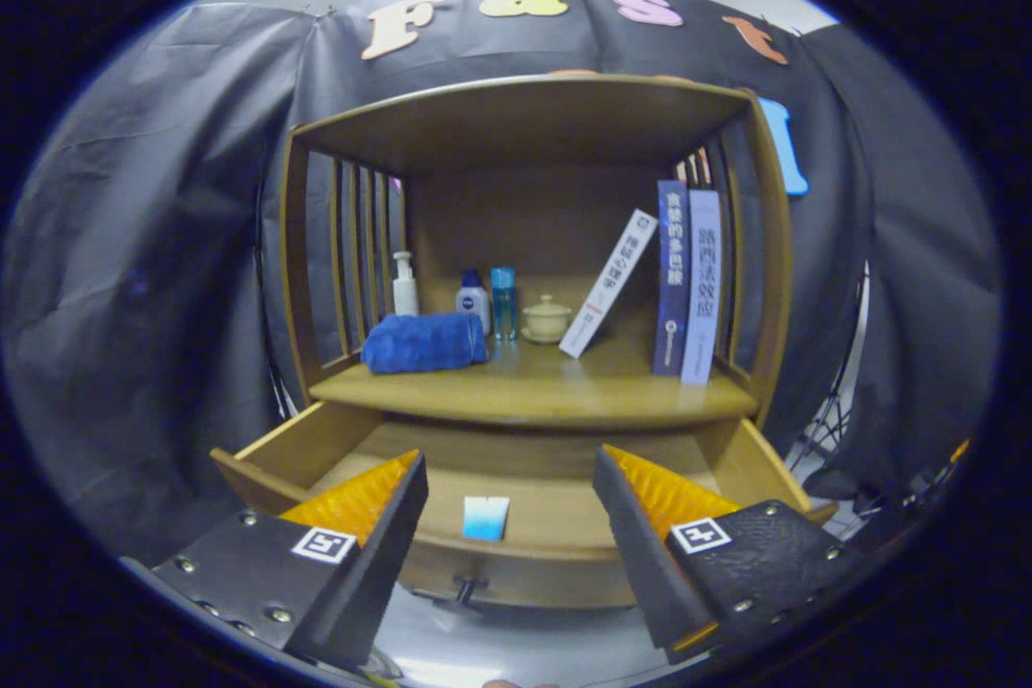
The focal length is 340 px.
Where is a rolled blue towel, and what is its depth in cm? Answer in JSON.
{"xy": [424, 340], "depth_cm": 43.8}
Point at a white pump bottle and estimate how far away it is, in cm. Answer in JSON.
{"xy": [403, 285], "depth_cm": 58.5}
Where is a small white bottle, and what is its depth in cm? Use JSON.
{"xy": [472, 301], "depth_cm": 60.2}
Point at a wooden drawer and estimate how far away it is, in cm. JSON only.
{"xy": [293, 447], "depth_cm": 31.1}
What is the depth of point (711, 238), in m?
0.32
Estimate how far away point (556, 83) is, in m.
0.26
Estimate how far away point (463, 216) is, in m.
0.63
